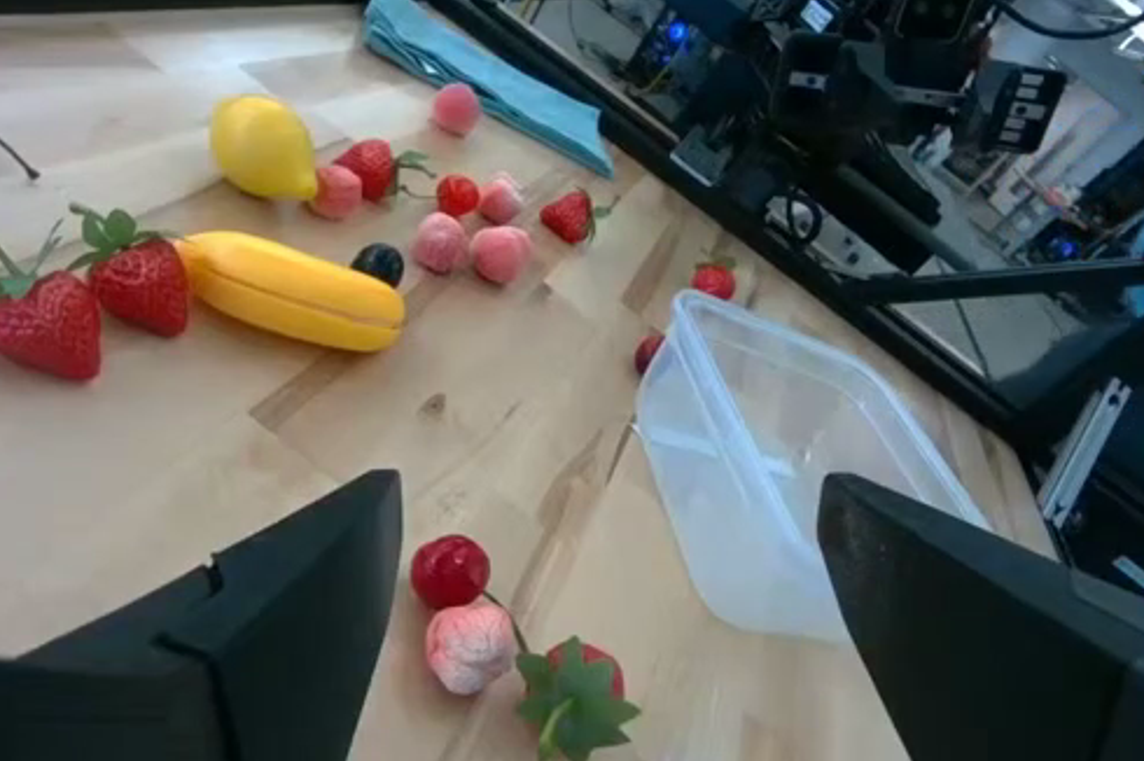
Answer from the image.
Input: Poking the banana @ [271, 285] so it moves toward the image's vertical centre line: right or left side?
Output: Left.
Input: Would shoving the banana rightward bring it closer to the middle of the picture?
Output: Yes.
